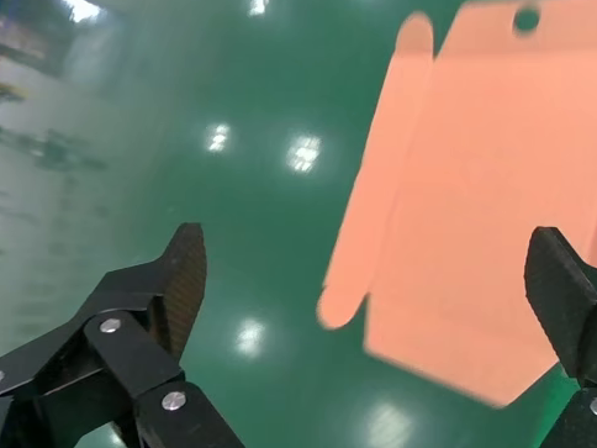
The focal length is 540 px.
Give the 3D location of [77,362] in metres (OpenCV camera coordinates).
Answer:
(-0.044, 0.028, 0.111)

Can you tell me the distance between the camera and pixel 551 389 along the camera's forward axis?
374mm

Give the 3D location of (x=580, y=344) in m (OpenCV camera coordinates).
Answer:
(0.068, 0.029, 0.125)

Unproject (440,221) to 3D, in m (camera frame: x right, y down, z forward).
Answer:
(0.126, -0.002, 0.466)

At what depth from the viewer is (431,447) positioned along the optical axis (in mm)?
433

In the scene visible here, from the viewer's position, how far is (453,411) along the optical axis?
42.6cm

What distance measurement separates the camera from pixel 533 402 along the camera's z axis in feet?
1.251

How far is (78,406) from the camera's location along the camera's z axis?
108 mm

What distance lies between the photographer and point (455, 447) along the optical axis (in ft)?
1.367

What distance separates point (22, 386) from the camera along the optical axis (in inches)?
3.88

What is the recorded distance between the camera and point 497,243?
1.386 feet

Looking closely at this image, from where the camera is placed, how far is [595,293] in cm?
12.0
